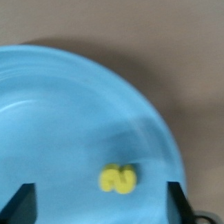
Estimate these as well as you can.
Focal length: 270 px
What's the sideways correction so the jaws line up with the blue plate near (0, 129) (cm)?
left: 7.4
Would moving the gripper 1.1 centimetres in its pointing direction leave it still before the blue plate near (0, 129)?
Yes
